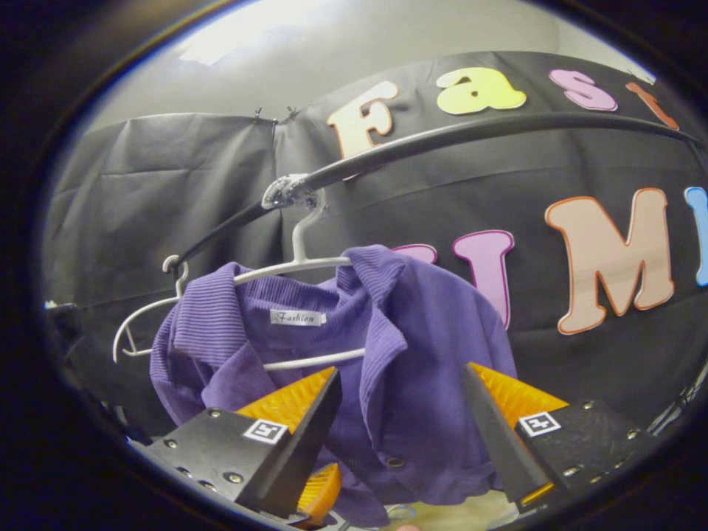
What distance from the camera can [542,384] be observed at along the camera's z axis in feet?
1.104

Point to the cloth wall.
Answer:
(144, 184)

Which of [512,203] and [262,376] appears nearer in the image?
[262,376]

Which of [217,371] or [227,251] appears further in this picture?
[227,251]

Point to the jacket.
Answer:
[411, 369]

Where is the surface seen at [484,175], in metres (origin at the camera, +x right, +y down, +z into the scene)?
(0.262, -0.218, 0.407)

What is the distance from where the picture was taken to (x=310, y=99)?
74.1 cm

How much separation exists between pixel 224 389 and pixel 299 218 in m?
0.583

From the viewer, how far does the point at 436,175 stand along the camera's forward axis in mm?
472

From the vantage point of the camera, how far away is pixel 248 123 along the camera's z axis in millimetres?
681

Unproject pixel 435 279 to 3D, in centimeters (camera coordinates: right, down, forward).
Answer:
(7.8, 1.5, 21.8)

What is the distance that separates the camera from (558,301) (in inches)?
12.77

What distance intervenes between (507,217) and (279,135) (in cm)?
84.8

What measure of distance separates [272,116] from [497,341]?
43.80 inches

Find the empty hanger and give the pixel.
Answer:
(138, 325)

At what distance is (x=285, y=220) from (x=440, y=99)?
23.24 inches

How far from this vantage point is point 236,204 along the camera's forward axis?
59.0cm

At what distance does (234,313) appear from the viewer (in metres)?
0.172

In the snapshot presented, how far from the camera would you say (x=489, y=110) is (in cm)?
38.9

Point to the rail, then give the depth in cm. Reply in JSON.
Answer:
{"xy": [477, 133], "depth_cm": 12.6}

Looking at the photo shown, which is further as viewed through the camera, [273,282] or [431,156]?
[431,156]
